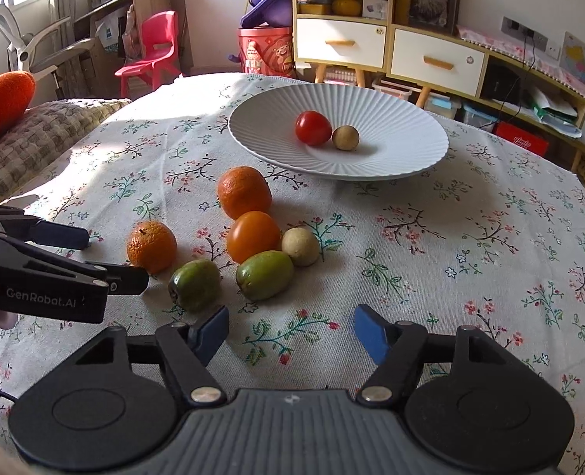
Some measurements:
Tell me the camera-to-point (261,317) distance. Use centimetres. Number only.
16.2
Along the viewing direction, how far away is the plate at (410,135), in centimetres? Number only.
26.4
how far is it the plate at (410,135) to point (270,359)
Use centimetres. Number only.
24.6
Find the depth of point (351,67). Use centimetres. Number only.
101.8
